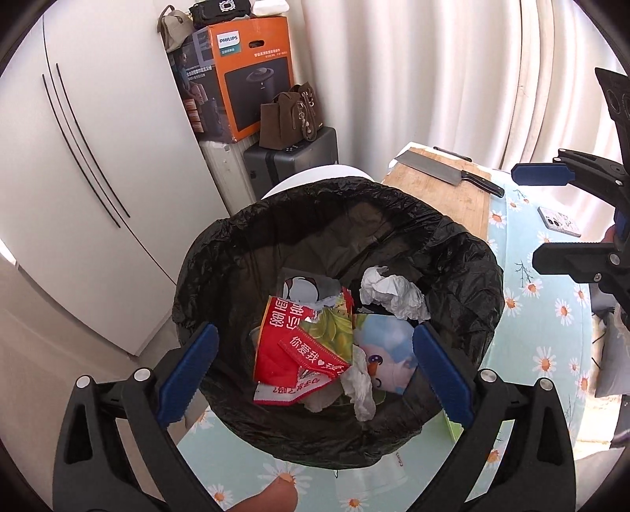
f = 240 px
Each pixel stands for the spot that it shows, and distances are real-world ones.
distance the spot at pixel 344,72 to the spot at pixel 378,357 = 107.3 cm.
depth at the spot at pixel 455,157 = 56.3 cm.
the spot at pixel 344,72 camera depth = 81.7 cm.
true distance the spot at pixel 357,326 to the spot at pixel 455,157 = 59.2 cm.
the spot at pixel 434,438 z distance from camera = 21.2 cm.
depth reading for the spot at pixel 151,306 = 105.8 cm.
